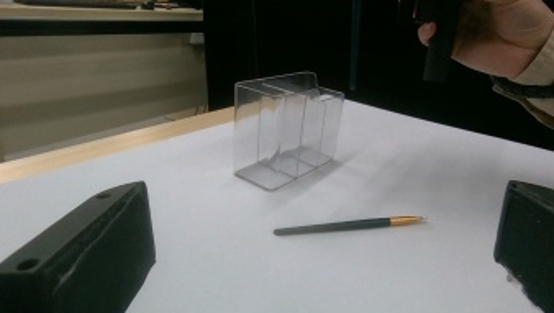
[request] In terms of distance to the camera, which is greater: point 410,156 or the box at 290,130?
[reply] point 410,156
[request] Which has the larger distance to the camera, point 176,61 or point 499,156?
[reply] It would be point 176,61.
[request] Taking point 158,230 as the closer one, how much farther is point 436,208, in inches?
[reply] About 2.5 in.
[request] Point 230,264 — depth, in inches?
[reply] Depth: 10.4 in.
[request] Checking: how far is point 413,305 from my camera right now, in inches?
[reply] Maybe 9.4 in.
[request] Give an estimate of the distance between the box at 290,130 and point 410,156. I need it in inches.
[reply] Approximately 8.4 in.
